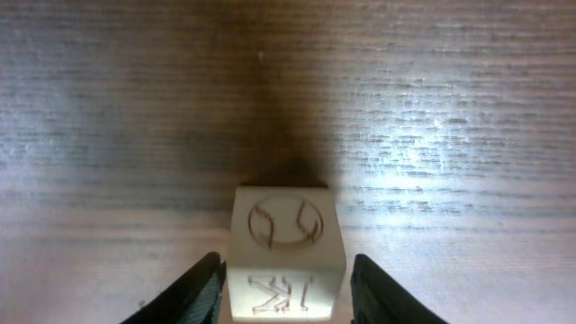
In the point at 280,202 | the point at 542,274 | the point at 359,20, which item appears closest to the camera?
the point at 359,20

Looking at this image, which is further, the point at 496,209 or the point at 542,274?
the point at 542,274

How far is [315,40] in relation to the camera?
66 millimetres

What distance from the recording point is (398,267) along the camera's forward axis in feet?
0.417

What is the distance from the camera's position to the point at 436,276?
133 mm

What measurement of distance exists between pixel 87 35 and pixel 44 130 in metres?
0.032

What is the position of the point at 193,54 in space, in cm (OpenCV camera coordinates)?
(-2.1, -2.5, 6.7)

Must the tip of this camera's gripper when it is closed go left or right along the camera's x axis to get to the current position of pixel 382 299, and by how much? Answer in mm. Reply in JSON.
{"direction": "right", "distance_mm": 22}

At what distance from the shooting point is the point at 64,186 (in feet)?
0.298

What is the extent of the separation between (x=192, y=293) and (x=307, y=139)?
0.049 meters

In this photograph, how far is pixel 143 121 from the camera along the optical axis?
0.254 ft

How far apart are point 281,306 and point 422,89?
0.071m

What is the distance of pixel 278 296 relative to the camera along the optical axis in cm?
8.0

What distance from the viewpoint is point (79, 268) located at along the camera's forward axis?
12.0 centimetres

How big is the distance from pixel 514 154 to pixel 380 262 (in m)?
0.065

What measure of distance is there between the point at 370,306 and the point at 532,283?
4.70 inches

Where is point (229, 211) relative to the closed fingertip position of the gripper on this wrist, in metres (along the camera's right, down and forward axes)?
(-0.019, -0.018, 0.006)

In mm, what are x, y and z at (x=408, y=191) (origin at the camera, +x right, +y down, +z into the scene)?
(41, 10, 97)

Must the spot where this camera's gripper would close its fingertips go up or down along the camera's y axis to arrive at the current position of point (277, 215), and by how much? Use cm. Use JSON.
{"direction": "up", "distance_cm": 1.9}

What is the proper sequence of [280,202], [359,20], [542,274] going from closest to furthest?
[359,20], [280,202], [542,274]

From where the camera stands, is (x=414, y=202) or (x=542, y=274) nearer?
(x=414, y=202)

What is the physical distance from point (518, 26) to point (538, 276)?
0.423ft

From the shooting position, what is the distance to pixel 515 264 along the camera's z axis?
0.422 ft

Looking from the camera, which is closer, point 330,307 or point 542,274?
point 330,307

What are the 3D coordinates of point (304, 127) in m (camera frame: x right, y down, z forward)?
(0.005, -0.009, 0.080)

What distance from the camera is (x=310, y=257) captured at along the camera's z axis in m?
0.076

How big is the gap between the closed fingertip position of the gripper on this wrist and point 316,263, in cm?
2.3
